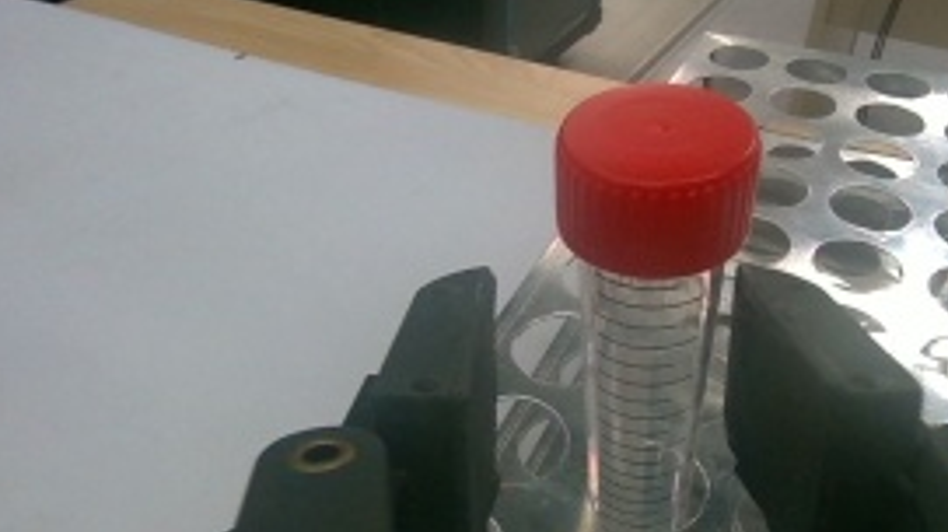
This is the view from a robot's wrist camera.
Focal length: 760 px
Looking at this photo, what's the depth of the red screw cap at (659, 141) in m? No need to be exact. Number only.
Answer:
0.07
